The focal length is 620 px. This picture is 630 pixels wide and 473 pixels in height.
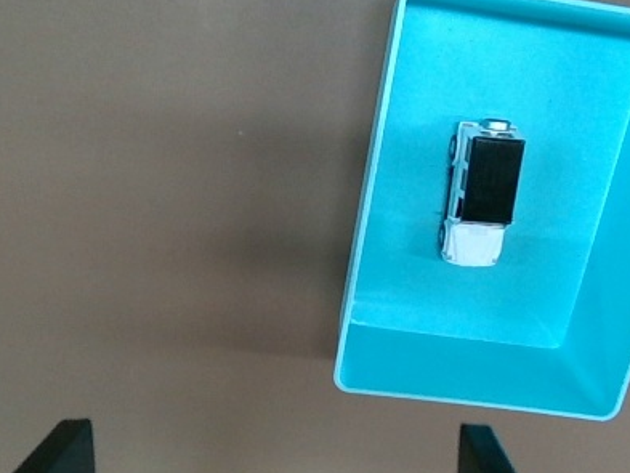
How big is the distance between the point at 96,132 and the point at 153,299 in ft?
0.529

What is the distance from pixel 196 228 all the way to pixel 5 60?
0.211 m

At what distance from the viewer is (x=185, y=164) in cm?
54.2

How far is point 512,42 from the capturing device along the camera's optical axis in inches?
19.98

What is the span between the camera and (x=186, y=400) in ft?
2.040

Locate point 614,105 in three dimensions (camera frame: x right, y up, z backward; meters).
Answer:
(0.259, 0.114, -0.526)

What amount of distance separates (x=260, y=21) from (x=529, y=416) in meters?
0.463

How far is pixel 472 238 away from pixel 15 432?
0.489m

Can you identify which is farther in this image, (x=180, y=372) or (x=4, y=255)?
(x=180, y=372)

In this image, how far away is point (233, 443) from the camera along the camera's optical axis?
25.16 inches

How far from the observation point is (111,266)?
0.573 meters

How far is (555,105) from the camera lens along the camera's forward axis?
0.526m

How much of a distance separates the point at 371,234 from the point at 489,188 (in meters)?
0.119

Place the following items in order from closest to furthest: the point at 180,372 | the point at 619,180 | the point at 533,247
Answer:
the point at 619,180 < the point at 533,247 < the point at 180,372

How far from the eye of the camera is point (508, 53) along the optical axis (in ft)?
1.676

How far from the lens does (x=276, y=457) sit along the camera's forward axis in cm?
64.6

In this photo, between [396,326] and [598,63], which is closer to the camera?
[598,63]

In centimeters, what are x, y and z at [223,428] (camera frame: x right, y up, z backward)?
(-9.2, -19.4, -63.3)

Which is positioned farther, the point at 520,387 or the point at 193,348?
the point at 193,348

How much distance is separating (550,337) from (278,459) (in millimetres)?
300

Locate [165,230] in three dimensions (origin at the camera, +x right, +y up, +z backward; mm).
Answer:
(-134, 6, -562)

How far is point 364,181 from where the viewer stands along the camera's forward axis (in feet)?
1.668

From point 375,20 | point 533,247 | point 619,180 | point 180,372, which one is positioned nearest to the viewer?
point 375,20
